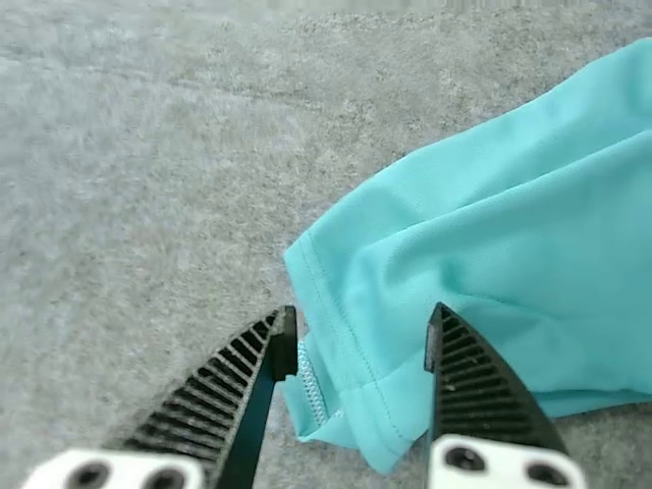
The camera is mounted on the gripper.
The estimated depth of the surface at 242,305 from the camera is 24.9 cm.
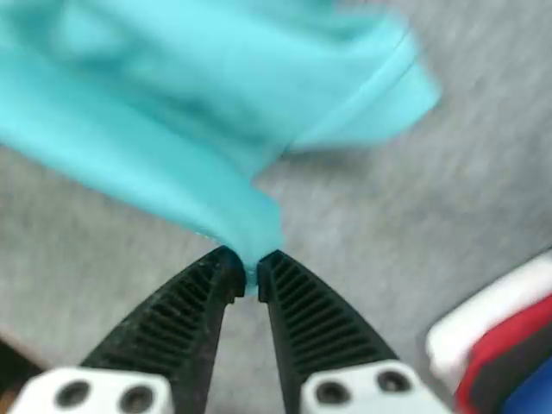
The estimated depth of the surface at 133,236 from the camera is 21.5 cm.
